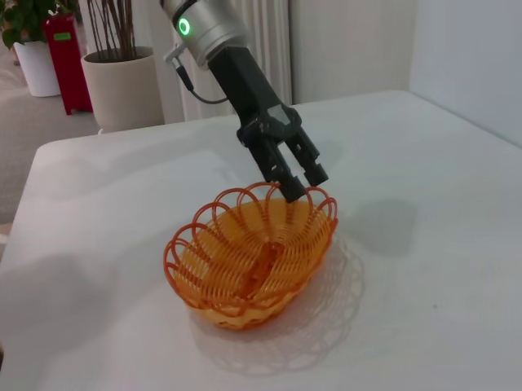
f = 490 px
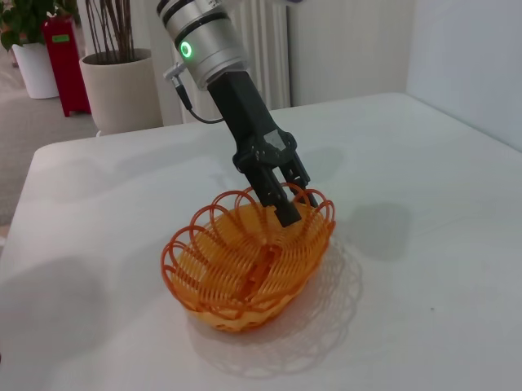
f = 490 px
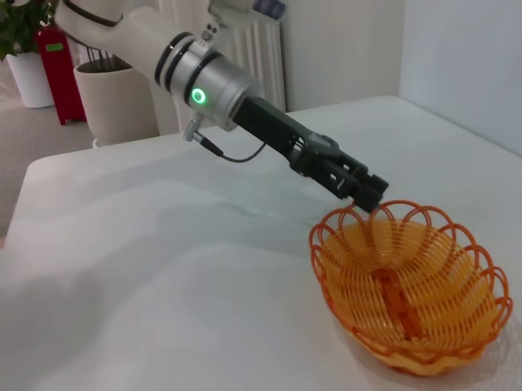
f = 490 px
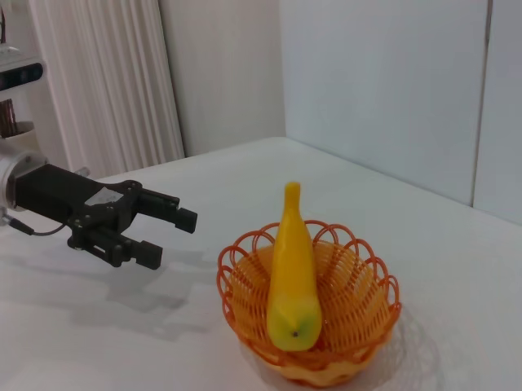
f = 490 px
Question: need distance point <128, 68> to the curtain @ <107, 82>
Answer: 8.9 centimeters

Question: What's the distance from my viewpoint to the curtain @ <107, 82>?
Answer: 171.7 centimeters

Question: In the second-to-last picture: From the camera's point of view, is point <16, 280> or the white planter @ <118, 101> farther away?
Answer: the white planter @ <118, 101>

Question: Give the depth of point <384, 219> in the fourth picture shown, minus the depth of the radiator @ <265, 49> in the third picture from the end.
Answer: -129.0 centimeters

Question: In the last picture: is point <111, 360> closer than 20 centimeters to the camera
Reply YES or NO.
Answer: NO

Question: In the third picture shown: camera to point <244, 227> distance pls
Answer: 51.1 centimeters

